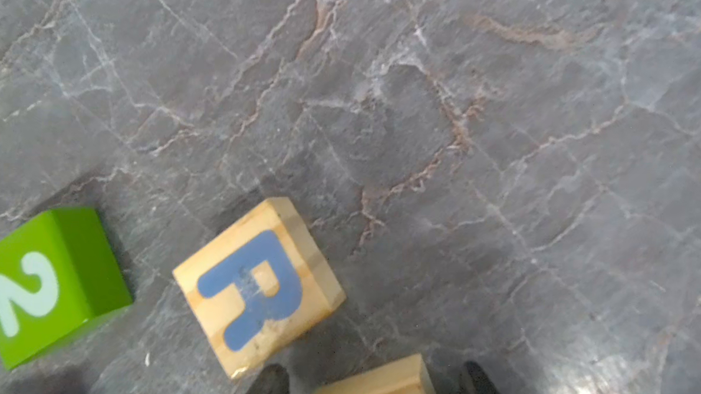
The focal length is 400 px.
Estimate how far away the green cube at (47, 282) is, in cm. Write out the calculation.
Physical size ≈ 3.1 cm
Edge pixels: (22, 226), (73, 338)
Size in pixels = √((73 − 22)² + (338 − 226)²) = 123 px
Depth = focal length × physical size ÷ size in pixels = 400 × 3.1 ÷ 123 = 10.1 cm
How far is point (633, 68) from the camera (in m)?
0.10
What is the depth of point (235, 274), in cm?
9.4
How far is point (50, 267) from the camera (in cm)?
10.1
